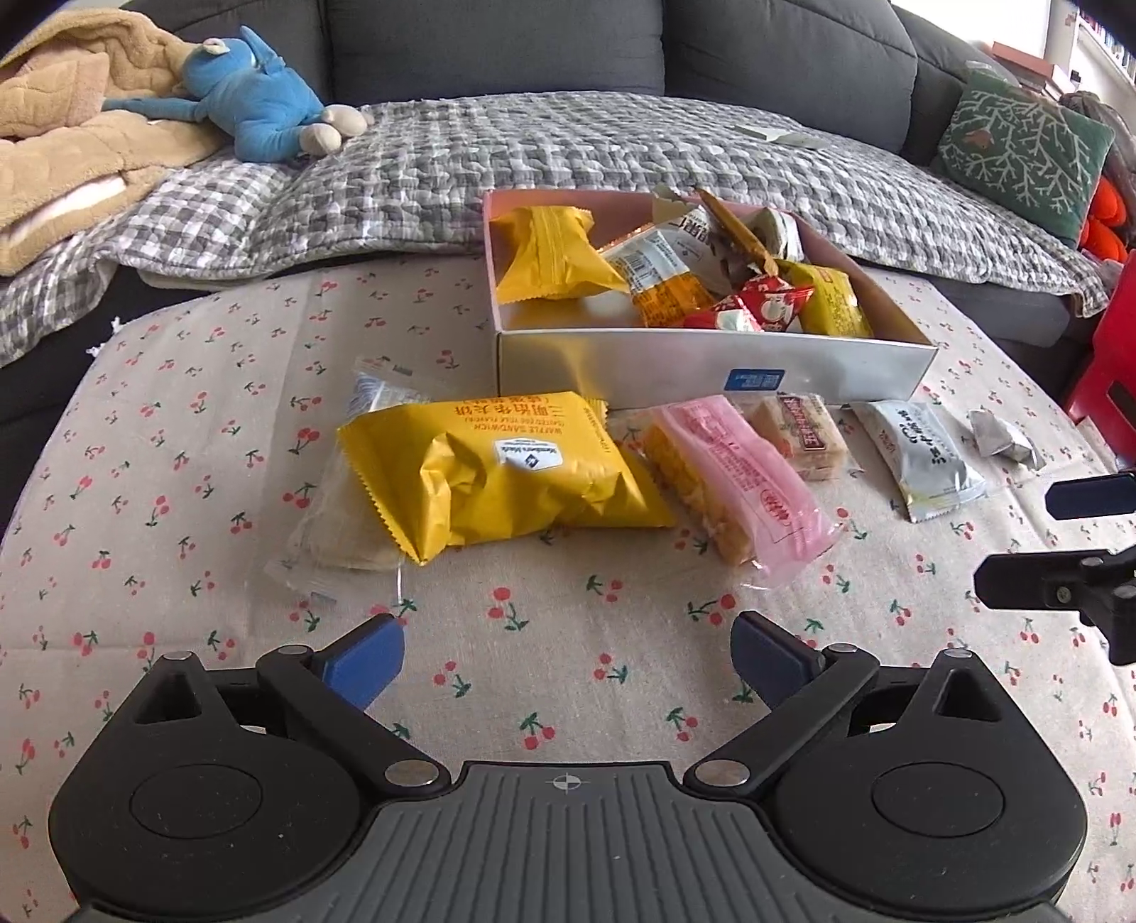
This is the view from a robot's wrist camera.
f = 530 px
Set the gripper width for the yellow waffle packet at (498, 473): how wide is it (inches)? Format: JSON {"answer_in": 2.0}
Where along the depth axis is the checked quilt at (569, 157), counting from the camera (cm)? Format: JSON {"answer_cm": 37.9}
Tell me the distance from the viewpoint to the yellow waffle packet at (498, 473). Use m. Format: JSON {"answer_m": 0.174}
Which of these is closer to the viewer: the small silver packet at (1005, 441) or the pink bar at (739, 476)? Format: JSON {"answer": "pink bar"}
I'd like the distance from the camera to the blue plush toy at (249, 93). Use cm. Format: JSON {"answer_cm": 42.7}
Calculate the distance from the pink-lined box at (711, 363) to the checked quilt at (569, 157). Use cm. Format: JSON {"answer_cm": 27.1}
